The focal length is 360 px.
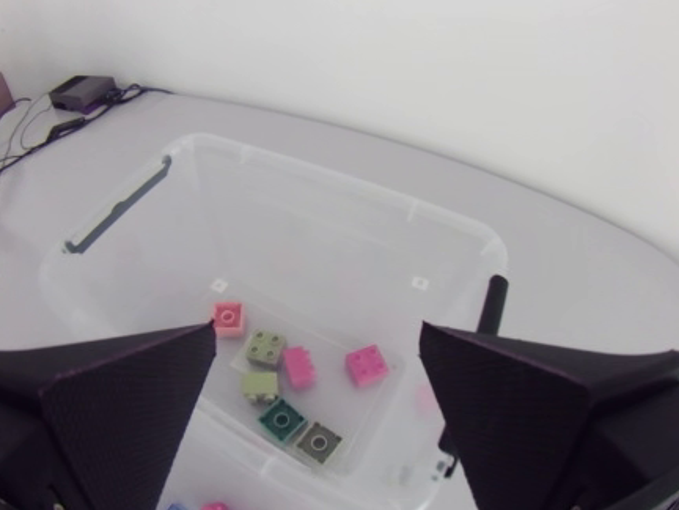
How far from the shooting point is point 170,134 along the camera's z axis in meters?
0.61

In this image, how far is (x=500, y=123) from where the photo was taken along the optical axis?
1.613 ft

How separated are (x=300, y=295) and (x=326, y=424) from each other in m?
0.15

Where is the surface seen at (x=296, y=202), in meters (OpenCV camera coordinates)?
(-0.034, -0.042, 0.280)

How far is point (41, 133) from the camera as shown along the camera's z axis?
660 mm

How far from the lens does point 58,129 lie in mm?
639

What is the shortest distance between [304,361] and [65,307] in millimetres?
205

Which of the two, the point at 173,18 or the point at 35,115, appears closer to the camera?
the point at 173,18

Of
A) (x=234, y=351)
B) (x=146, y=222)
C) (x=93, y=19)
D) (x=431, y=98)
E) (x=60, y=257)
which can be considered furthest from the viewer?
(x=93, y=19)

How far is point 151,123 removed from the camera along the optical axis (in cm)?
63.9

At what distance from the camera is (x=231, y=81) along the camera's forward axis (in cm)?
64.9

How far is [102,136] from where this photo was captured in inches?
24.31

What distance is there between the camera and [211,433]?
5.49 inches

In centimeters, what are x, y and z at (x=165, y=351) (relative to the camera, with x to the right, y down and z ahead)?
(-3.9, 2.2, 7.2)

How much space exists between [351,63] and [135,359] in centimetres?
57.8

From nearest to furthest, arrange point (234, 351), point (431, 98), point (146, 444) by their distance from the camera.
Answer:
point (146, 444) → point (234, 351) → point (431, 98)

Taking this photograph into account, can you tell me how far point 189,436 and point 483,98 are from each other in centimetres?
57.6

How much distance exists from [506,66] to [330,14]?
28.3 centimetres

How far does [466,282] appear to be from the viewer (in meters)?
0.24

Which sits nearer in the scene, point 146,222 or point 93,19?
point 146,222

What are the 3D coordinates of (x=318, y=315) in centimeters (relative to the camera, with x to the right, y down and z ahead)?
(-2.2, 6.4, 37.7)

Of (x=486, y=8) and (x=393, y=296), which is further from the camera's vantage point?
(x=486, y=8)

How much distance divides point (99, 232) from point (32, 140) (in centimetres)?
77.6
